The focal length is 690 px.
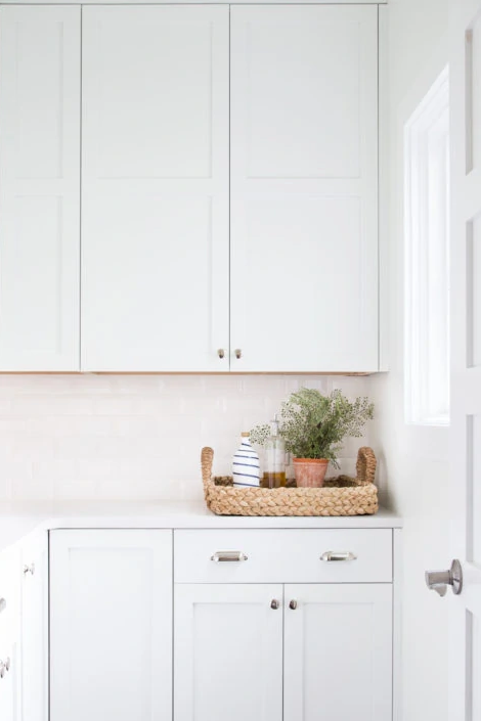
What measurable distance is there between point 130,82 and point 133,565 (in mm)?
1570

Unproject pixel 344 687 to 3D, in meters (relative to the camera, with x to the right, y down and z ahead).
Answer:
(0.32, 1.01, 2.08)

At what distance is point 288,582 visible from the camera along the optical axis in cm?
210

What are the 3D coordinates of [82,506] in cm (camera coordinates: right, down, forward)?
(-56, 51, 236)

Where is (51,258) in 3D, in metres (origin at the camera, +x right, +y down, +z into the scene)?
(-0.63, -0.34, 2.28)

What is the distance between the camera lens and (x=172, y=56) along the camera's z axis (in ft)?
7.65

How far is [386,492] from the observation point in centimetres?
236

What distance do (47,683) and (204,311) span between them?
128cm

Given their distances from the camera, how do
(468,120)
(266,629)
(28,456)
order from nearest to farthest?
1. (468,120)
2. (266,629)
3. (28,456)

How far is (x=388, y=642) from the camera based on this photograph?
6.89 feet

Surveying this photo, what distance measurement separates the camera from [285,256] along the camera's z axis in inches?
91.7

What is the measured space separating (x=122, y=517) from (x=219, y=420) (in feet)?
2.06

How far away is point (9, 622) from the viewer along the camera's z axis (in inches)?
64.6

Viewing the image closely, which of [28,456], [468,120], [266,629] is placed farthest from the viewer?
[28,456]

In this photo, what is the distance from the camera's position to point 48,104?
230 cm

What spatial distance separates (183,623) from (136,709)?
30 centimetres

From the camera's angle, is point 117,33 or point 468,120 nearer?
point 468,120

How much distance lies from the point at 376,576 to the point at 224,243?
1174 millimetres

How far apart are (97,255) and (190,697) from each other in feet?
4.75

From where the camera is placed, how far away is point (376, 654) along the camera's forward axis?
2097mm

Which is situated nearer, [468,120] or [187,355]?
[468,120]

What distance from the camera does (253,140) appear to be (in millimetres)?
2336

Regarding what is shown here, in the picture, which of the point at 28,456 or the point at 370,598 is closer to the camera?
the point at 370,598
